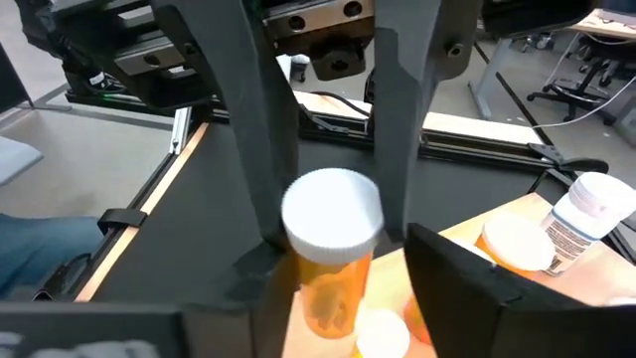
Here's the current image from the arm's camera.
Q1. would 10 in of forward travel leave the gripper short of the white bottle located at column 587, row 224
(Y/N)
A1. N.

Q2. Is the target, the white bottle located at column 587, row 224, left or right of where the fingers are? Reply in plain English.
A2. To bring the tool in line with the white bottle located at column 587, row 224, nudge it right.

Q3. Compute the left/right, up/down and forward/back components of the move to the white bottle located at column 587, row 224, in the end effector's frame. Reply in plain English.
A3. In the gripper frame, the offset from the fingertips to the white bottle located at column 587, row 224 is 7.6 in to the right, 2.4 in down and 4.8 in forward.

